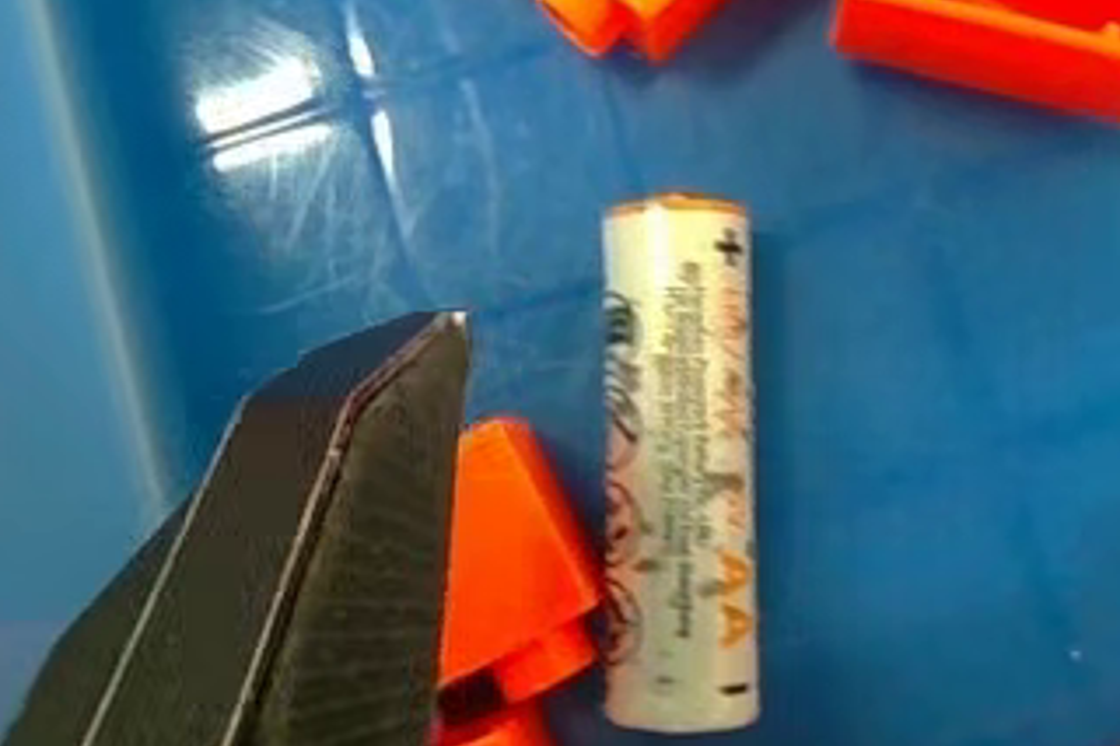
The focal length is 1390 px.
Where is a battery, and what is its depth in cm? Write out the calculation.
Location: (677, 253)
Opposite edges: (678, 197), (683, 730)
Apparent size = √((683 − 678)² + (730 − 197)²) = 533 px
Actual size ≈ 4.9 cm
Depth = focal length × actual size ÷ apparent size = 1390 × 4.9 ÷ 533 = 12.8 cm
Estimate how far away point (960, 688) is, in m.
0.131
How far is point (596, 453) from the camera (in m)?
0.137
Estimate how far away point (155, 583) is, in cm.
6.9
